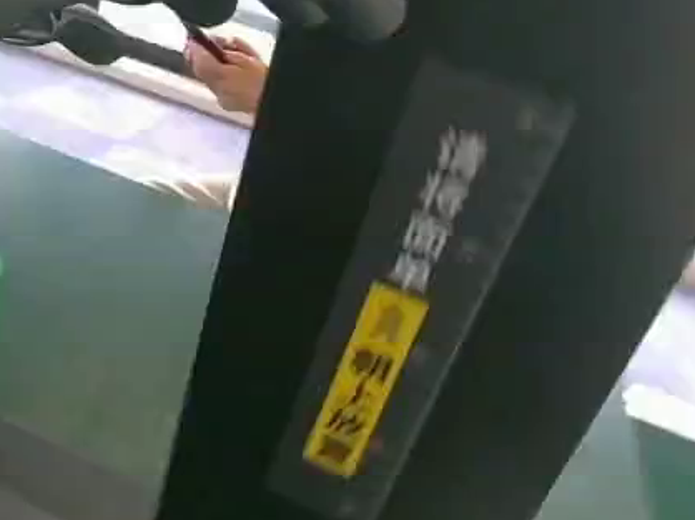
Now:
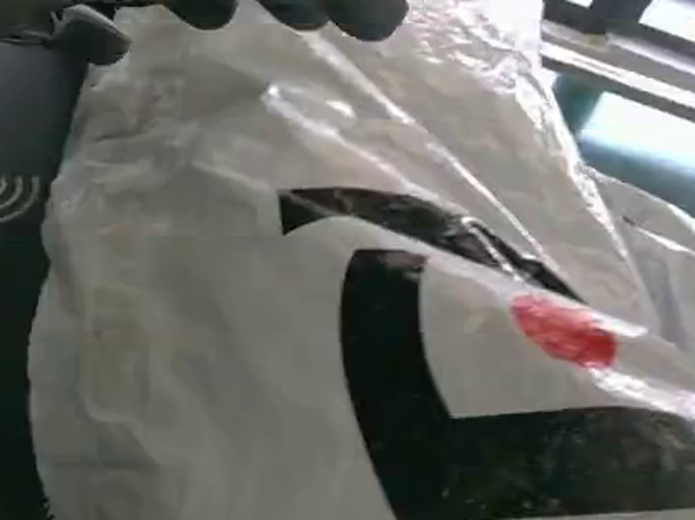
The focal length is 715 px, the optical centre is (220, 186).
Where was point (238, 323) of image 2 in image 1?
out of view
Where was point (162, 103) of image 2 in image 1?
out of view
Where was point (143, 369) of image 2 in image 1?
out of view
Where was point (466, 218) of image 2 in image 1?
out of view
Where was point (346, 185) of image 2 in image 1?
out of view
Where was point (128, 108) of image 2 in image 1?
out of view
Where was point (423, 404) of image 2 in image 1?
out of view
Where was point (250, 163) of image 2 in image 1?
out of view
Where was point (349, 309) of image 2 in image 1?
out of view
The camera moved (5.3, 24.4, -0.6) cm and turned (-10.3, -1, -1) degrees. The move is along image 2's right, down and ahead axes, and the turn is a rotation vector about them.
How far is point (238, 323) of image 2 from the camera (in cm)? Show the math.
In image 1: out of view, so can't triangulate
Estimated depth: about 14.4 cm
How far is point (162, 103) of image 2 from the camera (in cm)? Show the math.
In image 1: out of view, so can't triangulate
Estimated depth: about 20.2 cm
